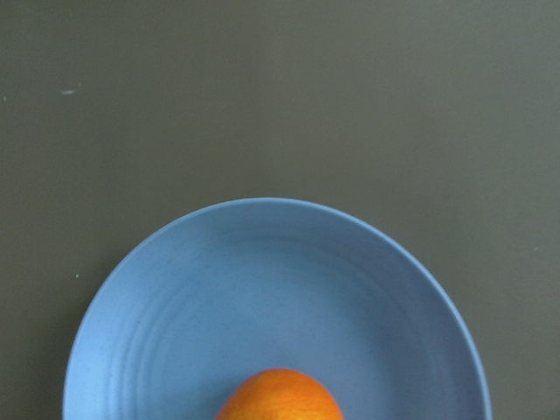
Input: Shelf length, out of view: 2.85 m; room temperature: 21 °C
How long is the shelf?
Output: The shelf is 2.85 m long.
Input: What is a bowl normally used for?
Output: A bowl is normally used for holding or serving food.
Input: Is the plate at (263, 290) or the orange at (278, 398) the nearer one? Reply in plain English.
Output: the orange
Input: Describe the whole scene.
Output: A round blue dish sits on a plain, dark grey-brown surface, cut off by the bottom of the picture. A rounded orange object is in it, also partly out of view. The rest of the surface is mostly bare, with a few small pale marks.
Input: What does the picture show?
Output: It shows a round orange object in a blue dish on a dark grey-brown surface.
